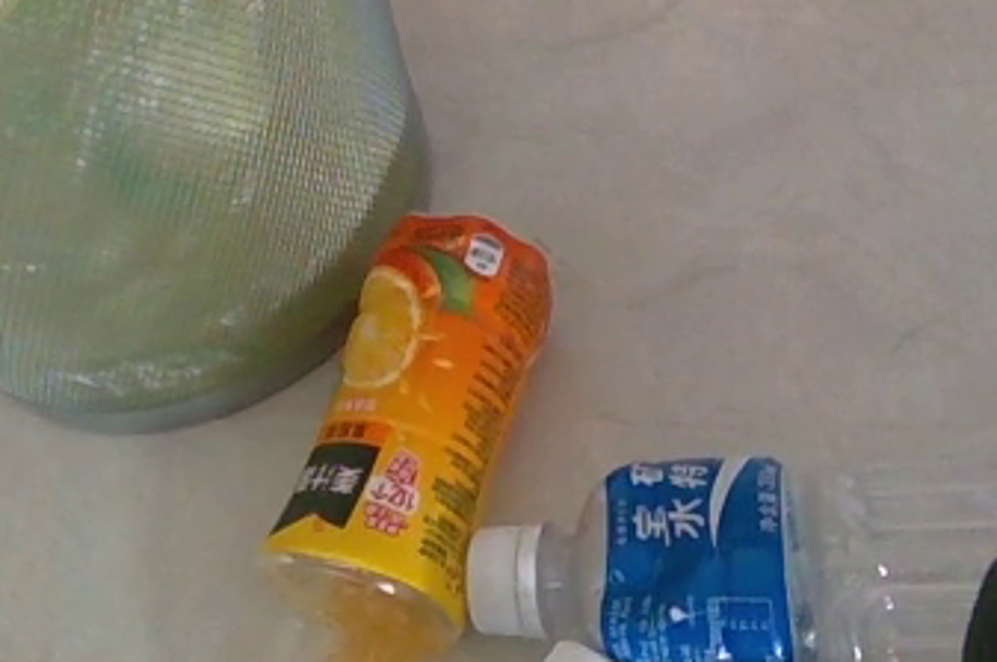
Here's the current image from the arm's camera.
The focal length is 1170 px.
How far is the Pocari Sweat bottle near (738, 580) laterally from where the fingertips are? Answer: Right 8.7 centimetres
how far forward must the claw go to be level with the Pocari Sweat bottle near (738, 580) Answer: Around 14.5 centimetres
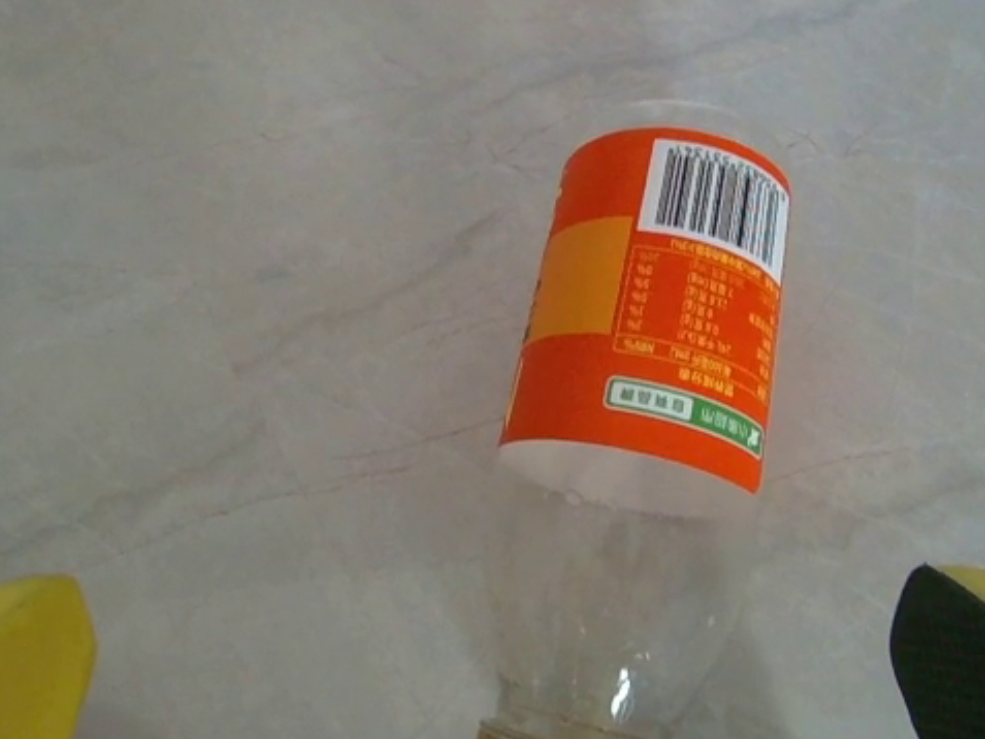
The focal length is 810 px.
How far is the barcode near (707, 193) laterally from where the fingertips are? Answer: Right 4.7 centimetres
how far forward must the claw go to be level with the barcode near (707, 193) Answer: Around 10.2 centimetres
